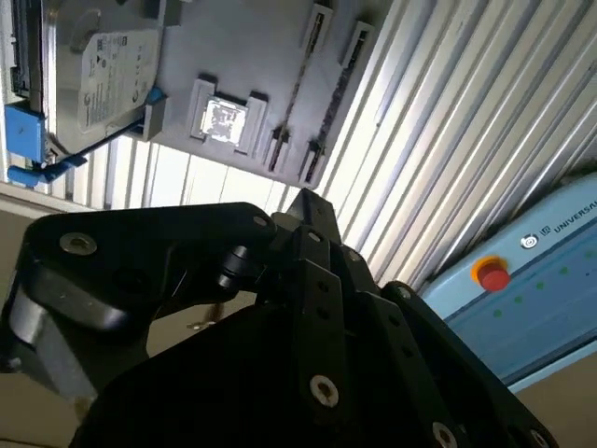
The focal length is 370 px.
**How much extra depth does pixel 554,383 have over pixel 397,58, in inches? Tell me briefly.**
Roughly 7.9 inches.

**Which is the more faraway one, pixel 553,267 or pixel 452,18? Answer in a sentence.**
Pixel 553,267 is further.

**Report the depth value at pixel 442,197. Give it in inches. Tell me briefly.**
15.2 inches from the camera.

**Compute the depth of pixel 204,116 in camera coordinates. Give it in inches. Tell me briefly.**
12.9 inches.

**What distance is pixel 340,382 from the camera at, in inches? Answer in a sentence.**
It's about 2.6 inches away.

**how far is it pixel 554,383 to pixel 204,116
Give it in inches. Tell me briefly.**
Around 23.1 inches, point to point.

